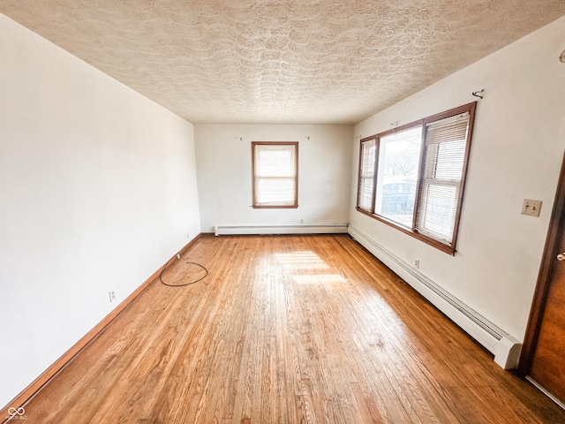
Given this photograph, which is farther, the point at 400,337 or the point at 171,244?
the point at 171,244

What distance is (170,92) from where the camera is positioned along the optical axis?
2.66 meters

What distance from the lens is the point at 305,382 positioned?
4.95ft

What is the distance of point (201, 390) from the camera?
57.4 inches

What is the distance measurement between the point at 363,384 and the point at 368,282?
1525 millimetres

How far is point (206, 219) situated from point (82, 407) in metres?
3.75

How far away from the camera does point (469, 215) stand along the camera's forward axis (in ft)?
6.57

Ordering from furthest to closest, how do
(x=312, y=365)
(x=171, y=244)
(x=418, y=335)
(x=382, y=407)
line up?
(x=171, y=244) > (x=418, y=335) > (x=312, y=365) > (x=382, y=407)

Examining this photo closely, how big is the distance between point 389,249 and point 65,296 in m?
3.70

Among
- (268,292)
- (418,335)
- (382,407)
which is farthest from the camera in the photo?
(268,292)

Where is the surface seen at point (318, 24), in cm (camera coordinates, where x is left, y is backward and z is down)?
(-23, -141, -121)

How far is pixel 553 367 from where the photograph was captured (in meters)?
1.39

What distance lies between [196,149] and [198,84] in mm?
2383

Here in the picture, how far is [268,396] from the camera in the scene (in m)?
1.42

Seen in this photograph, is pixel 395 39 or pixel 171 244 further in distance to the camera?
pixel 171 244

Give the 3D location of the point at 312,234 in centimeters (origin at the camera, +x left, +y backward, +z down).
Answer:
(-68, -500, 51)

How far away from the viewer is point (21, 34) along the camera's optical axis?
1.39 meters

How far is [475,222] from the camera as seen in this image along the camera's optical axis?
1.94m

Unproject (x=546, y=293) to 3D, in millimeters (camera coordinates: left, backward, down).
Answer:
(-1724, -1432, 534)

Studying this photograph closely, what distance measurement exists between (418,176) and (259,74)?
2.17 metres

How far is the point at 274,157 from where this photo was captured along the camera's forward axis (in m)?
4.75

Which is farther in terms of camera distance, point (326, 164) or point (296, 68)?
point (326, 164)

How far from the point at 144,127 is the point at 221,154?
1.90 meters
